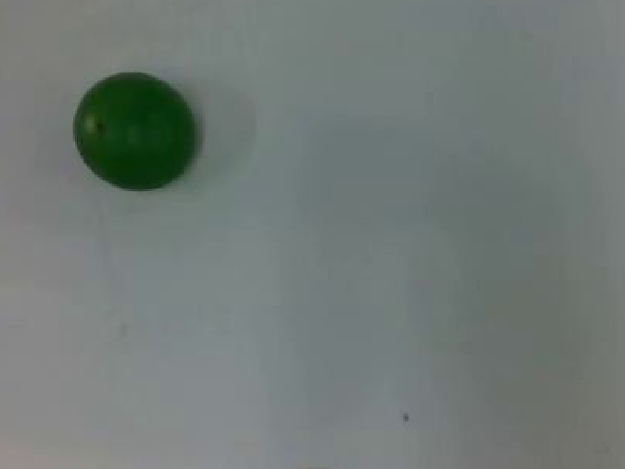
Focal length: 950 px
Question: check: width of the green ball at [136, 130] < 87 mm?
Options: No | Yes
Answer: Yes

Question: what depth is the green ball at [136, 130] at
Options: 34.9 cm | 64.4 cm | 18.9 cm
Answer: 34.9 cm

